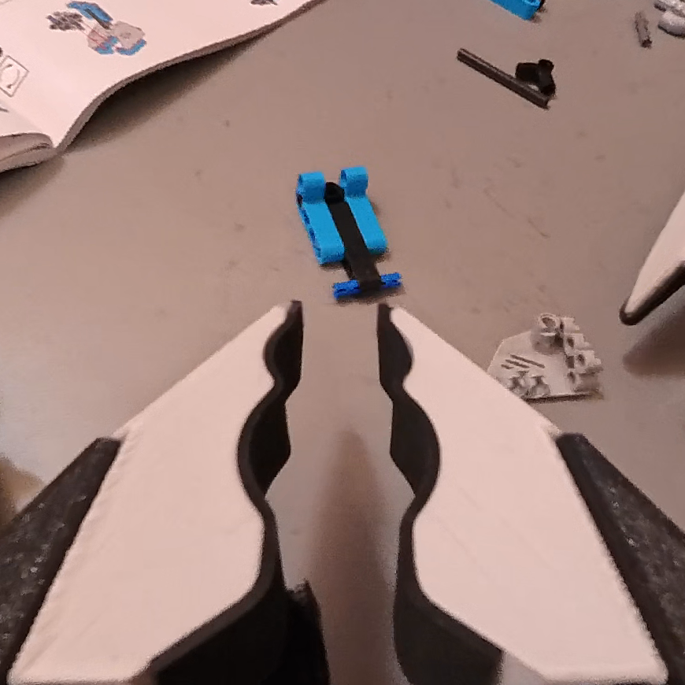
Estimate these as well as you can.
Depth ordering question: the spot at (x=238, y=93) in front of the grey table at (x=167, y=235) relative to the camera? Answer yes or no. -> no
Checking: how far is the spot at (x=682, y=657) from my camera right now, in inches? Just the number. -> 2.5
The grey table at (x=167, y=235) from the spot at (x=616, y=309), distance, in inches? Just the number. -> 6.4
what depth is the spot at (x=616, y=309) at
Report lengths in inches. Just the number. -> 9.1
